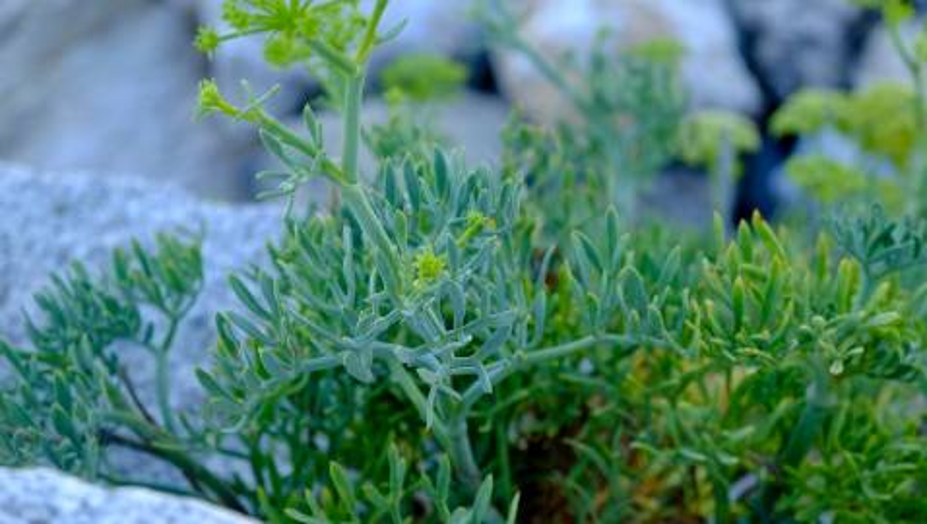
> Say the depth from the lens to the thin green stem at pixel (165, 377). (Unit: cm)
Depth: 101.1 centimeters.
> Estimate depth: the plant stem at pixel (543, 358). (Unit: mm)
Its depth is about 924 millimeters.
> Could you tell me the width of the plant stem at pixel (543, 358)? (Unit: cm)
Maybe 0.5 centimeters.
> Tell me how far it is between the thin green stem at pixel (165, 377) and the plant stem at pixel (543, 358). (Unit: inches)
Close to 7.6 inches.
